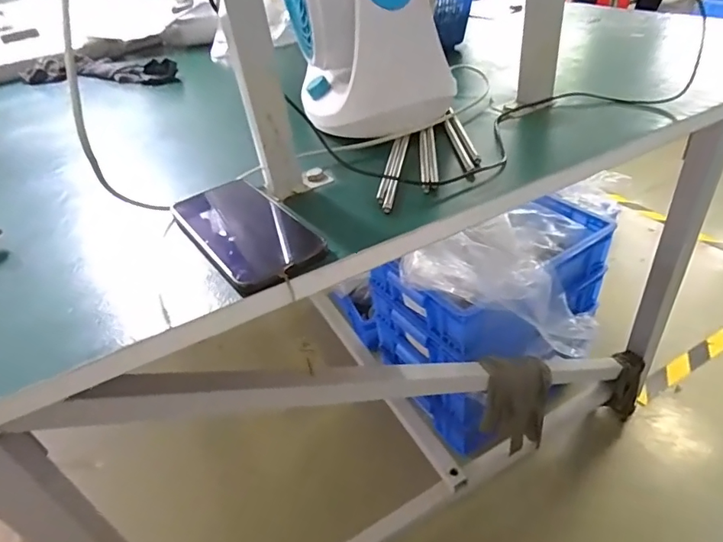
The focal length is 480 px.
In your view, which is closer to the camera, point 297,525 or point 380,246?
point 380,246

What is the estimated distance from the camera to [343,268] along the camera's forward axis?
0.367 m

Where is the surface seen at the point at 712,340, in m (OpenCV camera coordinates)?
(0.902, 0.180, 1.229)

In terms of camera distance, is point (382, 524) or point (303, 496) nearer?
point (382, 524)

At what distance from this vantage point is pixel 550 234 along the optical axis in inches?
37.95

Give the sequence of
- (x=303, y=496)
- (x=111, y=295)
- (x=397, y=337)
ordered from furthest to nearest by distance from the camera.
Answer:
(x=303, y=496) > (x=397, y=337) > (x=111, y=295)

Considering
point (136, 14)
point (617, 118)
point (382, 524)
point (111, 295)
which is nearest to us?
point (617, 118)

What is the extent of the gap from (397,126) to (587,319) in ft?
2.200

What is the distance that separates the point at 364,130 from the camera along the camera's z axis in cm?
52.7

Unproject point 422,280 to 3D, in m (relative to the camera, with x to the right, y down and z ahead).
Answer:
(0.103, 0.016, 0.817)

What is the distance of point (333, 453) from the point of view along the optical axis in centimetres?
118.6

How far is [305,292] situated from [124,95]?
0.730m

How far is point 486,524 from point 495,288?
0.461m

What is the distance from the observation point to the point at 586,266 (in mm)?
953

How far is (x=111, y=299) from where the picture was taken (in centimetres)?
94.6

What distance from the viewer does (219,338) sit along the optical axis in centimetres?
119.2

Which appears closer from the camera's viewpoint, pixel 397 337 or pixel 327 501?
pixel 397 337

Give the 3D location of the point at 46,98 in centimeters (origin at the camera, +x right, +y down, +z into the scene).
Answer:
(-61.3, -33.7, 95.6)

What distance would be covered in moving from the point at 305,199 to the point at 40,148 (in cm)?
50.0

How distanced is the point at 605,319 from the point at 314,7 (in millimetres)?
1536

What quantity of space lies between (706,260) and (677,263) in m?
1.034

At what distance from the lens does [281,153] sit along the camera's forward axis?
44.2cm

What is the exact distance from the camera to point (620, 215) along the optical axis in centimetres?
157.9
